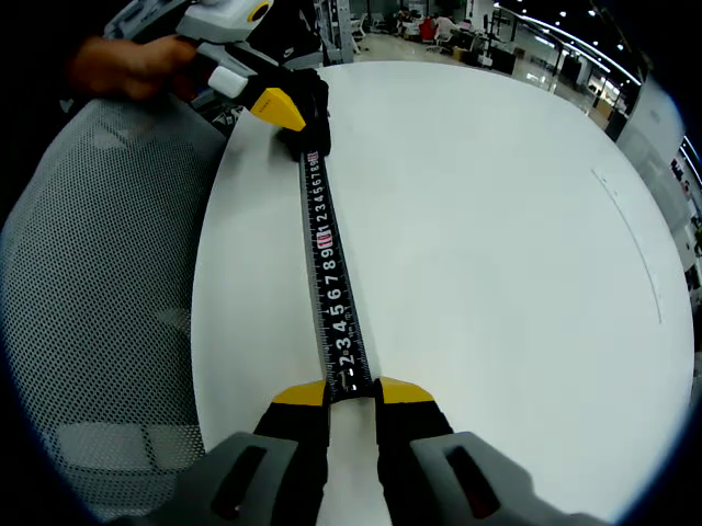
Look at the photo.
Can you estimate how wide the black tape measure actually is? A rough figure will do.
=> 23 millimetres.
